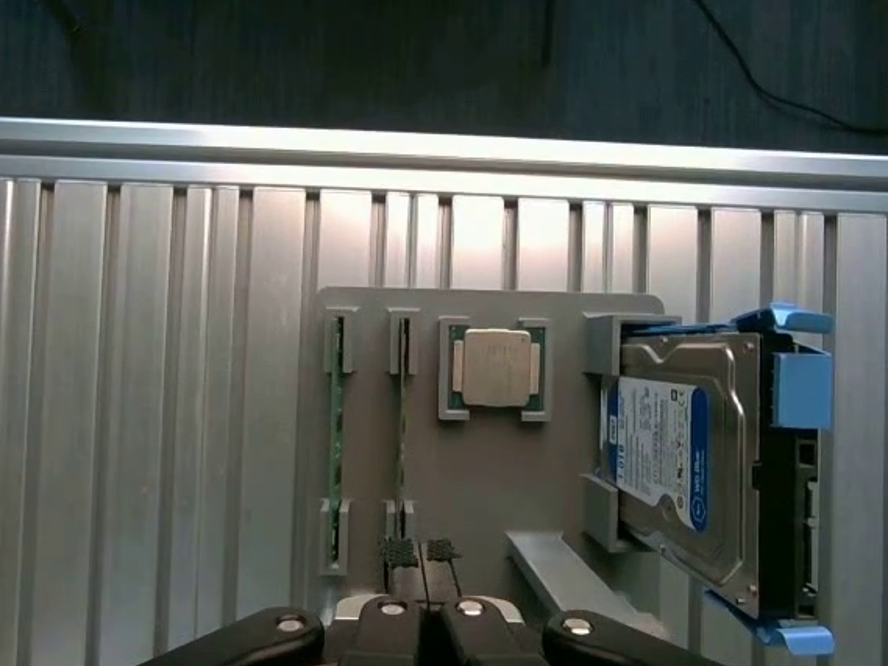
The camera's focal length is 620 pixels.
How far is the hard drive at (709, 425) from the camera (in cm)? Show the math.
Real span: about 9.9 cm
Endpoints: (709, 334), (709, 587)
Span in pixels = 587 - 334 = 253 px
Depth = focal length * real span / span in pixels = 620 * 9.9 / 253 = 24.3 cm
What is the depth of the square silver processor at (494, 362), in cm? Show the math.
Real span: about 4.3 cm
Endpoints: (494, 329), (494, 406)
Span in pixels = 406 - 329 = 77 px
Depth = focal length * real span / span in pixels = 620 * 4.3 / 77 = 34.6 cm
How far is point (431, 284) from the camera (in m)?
0.37
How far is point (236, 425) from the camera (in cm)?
36.3
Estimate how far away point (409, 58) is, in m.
1.24
